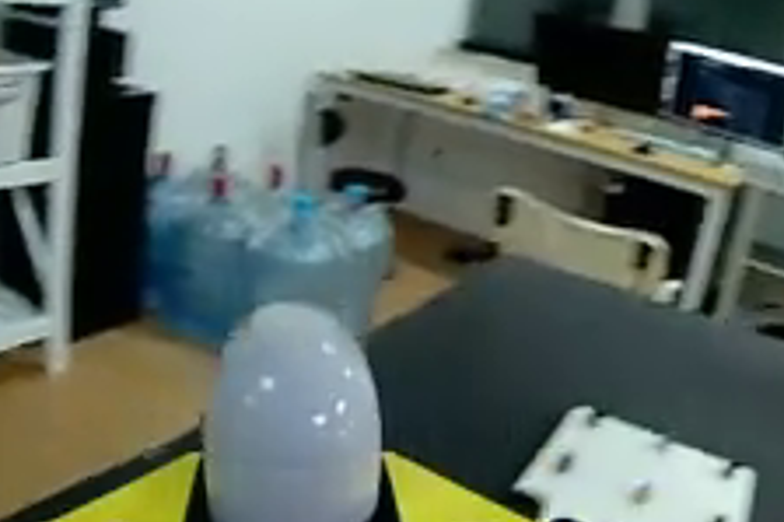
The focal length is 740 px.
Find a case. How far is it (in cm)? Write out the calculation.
Pixel: (292, 443)
Endpoints: (205, 445), (379, 431)
Size in the image = √((379 - 205)² + (445 - 431)²) = 175 px
True size ≈ 2.4 cm
Depth = focal length · true size / size in the image = 740 · 2.4 / 175 = 10.1 cm
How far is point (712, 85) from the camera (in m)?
2.472
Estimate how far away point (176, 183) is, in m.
2.237
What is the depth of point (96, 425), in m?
1.638
